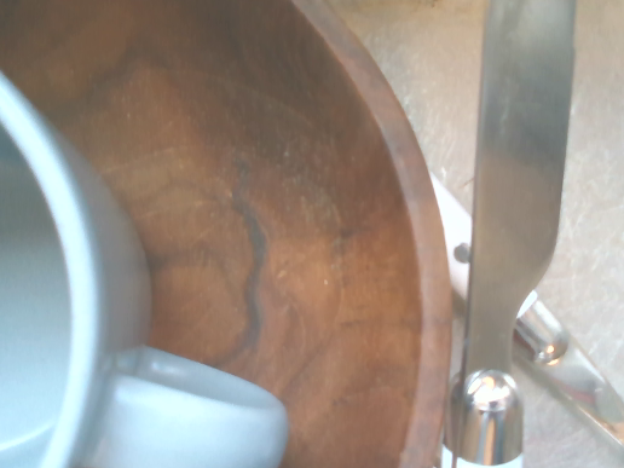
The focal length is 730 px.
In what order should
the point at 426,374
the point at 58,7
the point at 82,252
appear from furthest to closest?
the point at 58,7 > the point at 426,374 > the point at 82,252

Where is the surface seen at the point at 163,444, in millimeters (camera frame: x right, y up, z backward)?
(-20, -28, -99)

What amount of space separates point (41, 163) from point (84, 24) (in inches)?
3.36

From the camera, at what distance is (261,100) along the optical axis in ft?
0.554

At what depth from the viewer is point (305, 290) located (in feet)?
0.569

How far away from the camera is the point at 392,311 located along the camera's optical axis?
152mm

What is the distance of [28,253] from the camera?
0.174m

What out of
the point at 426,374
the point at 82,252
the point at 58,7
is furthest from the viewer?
the point at 58,7

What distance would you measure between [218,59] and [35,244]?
0.061m

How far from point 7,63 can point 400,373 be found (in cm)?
11.4

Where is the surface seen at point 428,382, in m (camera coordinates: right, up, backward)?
(0.022, -0.028, -0.138)

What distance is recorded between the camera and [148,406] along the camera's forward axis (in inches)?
3.92

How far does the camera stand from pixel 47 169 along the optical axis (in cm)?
9.5

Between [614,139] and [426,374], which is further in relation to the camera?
[614,139]

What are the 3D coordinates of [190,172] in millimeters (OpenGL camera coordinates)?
(-30, 15, -181)

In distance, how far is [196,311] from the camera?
18.0 cm

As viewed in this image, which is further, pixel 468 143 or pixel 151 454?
pixel 468 143

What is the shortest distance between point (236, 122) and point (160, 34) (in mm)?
26

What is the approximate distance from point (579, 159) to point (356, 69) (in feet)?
0.238

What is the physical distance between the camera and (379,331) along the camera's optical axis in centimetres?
15.6

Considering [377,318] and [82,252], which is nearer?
[82,252]

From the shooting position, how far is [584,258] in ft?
0.595

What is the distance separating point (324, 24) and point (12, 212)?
0.087 m
